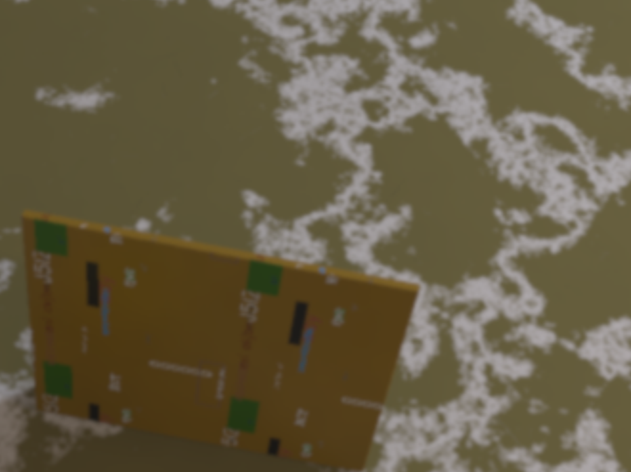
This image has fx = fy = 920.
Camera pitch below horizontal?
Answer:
53°
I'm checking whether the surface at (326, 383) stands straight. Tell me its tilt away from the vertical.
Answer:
16°
